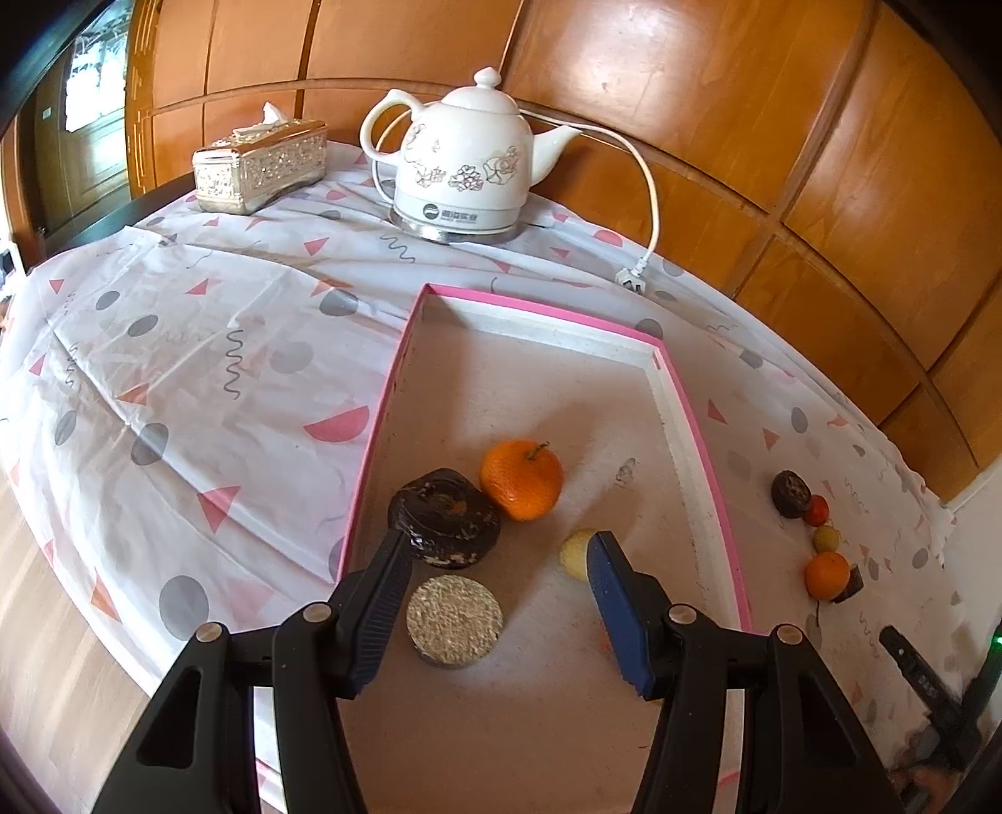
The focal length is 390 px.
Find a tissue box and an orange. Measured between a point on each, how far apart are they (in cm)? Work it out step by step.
Tissue box: pixel (255, 165), depth ≈ 30.6 cm
Orange: pixel (520, 473), depth ≈ 16.6 cm
Offset across the image ≈ 45.3 cm
Depth offset = 30.6 − 16.6 = 14.0 cm
Total distance = √(offset across the image² + depth offset²) = √(45.3² + 14.0²) = 47.4 cm
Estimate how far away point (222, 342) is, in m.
0.22
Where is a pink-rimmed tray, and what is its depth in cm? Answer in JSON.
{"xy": [537, 727], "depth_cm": 12.8}
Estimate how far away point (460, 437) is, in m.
0.21
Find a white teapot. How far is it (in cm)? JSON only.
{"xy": [468, 162], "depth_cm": 29.7}
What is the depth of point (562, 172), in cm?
40.7
